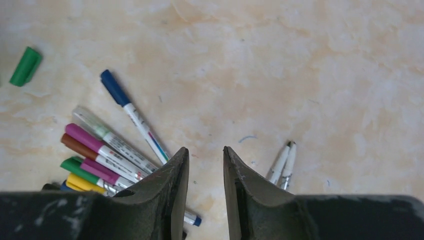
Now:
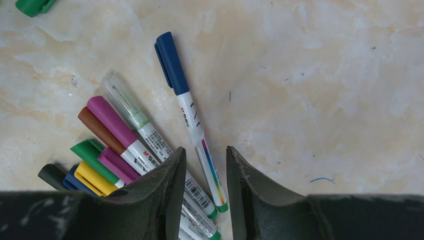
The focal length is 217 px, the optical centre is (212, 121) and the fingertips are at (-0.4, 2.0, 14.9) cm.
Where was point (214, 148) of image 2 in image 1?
[160, 137]
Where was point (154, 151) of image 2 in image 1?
[117, 150]
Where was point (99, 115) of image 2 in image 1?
[74, 135]
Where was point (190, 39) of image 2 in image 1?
[123, 70]
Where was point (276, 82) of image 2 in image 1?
[187, 80]
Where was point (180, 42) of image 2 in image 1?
[117, 74]
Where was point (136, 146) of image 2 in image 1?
[103, 149]
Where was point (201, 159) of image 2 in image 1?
[152, 146]
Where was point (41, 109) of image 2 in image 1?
[36, 145]
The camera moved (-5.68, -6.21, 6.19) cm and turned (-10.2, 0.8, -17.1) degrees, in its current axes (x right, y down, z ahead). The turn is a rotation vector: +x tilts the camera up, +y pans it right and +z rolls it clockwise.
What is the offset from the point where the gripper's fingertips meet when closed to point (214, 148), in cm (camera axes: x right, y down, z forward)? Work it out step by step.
In image 1: (160, 137)
Lens distortion: small
Without the rotation = (160, 137) rotated by (10.2, -0.8, 17.1) degrees = (160, 82)
Parallax in y = 82 - 148 = -66 px
Pixels from centre = 82 - 121 = -39 px
Depth = (focal length * move down - pixels from centre * move ahead) / parallax = (217 * (-6.21) - (-39) * 6.19) / (-66) = (-1347.57 - (-241.41)) / (-66) = -1106.16 / (-66) = 16.8 cm
Right of the camera = (x - centre x) * depth / focal length = (214 - 212) * 16.8 / 217 = 0.2 cm
Down from the camera = (y - centre y) * depth / focal length = (148 - 121) * 16.8 / 217 = 2.1 cm
From the fingertips = (right, down, depth) - fingertips = (0.2, 2.1, 16.8) - (-0.4, 2.0, 14.9) = (0.6, 0.1, 1.9) cm
Between the fingers? maybe
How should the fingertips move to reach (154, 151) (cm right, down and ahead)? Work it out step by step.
In image 1: (117, 150)
Lens distortion: small
Without the rotation = (117, 150) rotated by (10.2, -0.8, 17.1) degrees = (114, 82)
Parallax in y = 82 - 151 = -69 px
Pixels from centre = 82 - 121 = -39 px
Depth = (focal length * move down - pixels from centre * move ahead) / parallax = (217 * (-6.21) - (-39) * 6.19) / (-69) = (-1347.57 - (-241.41)) / (-69) = -1106.16 / (-69) = 16.0 cm
Right of the camera = (x - centre x) * depth / focal length = (154 - 212) * 16.0 / 217 = -4.3 cm
Down from the camera = (y - centre y) * depth / focal length = (151 - 121) * 16.0 / 217 = 2.2 cm
From the fingertips = (right, down, depth) - fingertips = (-4.3, 2.2, 16.0) - (-0.4, 2.0, 14.9) = (-3.9, 0.2, 1.1) cm
Between the fingers? maybe
